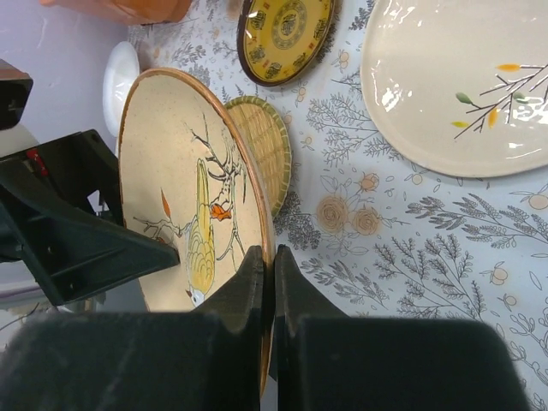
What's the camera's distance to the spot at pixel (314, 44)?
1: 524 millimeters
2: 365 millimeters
2
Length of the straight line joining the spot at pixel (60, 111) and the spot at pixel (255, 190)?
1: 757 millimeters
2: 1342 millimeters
1
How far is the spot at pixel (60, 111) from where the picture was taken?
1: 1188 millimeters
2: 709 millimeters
2
